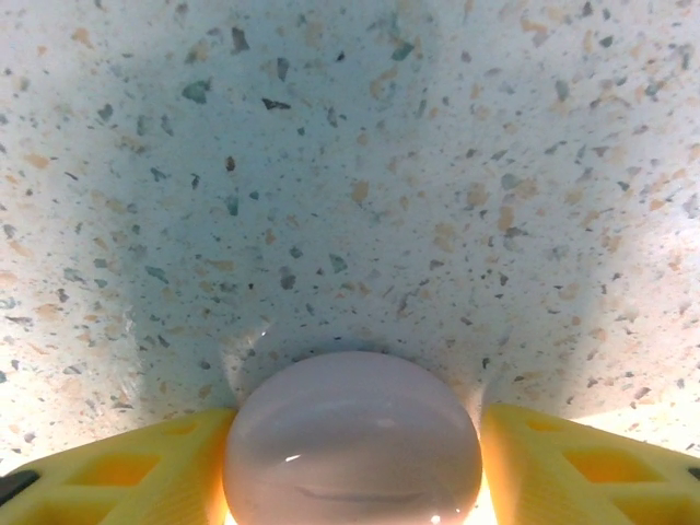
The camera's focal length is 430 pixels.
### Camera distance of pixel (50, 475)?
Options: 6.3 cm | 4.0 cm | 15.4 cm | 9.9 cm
6.3 cm

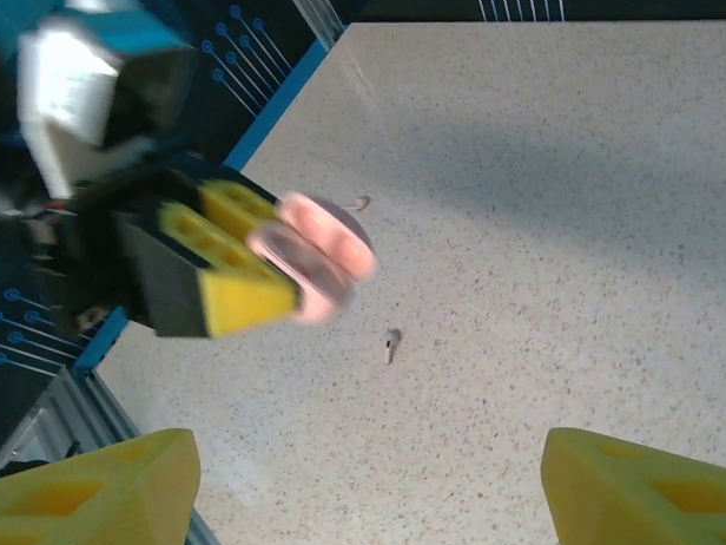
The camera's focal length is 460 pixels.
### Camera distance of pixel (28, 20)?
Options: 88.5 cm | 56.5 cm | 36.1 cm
56.5 cm

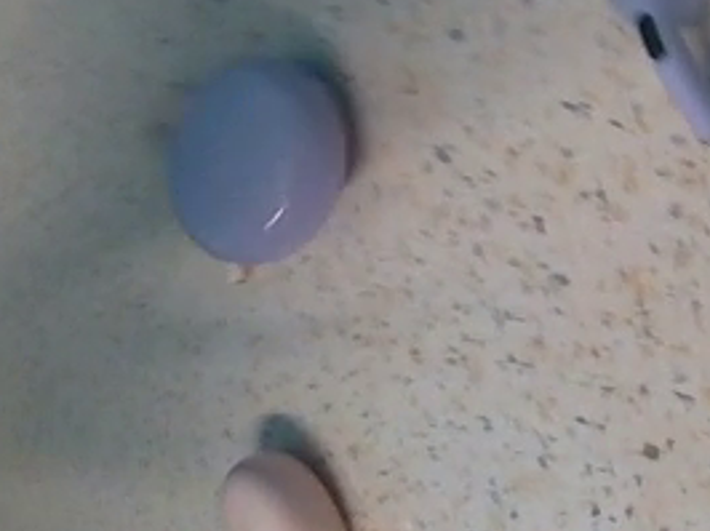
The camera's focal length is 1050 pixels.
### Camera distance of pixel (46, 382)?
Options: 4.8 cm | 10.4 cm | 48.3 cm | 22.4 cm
48.3 cm

